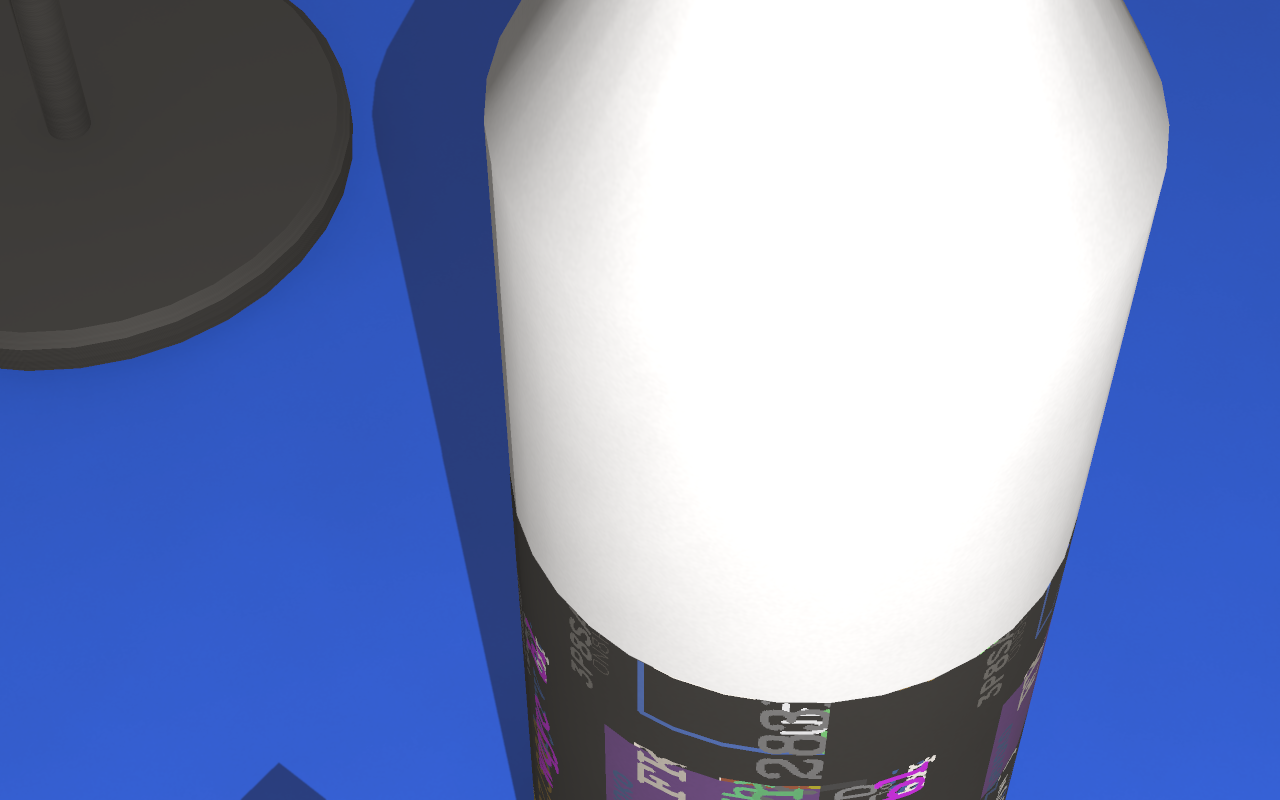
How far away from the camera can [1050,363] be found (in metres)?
0.293

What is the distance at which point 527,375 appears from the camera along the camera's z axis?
319 millimetres

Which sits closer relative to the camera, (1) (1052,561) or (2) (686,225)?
(2) (686,225)

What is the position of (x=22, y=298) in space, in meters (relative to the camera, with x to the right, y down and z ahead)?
(-0.149, -0.024, 0.571)

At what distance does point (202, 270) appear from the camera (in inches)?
22.68

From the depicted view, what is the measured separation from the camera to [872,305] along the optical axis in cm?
27.6

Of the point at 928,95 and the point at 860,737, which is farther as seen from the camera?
the point at 860,737

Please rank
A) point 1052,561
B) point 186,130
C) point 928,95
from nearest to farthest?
point 928,95 < point 1052,561 < point 186,130

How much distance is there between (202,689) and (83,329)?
99 millimetres

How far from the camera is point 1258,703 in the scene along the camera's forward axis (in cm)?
51.9

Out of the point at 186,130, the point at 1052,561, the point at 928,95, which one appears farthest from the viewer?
the point at 186,130

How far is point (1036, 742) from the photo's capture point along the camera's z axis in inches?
20.19

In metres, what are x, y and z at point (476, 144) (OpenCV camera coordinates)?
(-0.043, -0.067, 0.621)

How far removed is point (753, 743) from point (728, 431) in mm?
76

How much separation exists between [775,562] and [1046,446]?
3.9 cm

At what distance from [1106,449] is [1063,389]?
265 mm

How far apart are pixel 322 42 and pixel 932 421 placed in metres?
0.369

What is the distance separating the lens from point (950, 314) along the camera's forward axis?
278mm

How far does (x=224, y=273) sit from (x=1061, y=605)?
8.43 inches

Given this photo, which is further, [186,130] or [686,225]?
[186,130]

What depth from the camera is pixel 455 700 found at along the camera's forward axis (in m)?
0.519

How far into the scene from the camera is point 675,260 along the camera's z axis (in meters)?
0.279

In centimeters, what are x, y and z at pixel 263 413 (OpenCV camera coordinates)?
(-9.0, 0.3, 56.7)
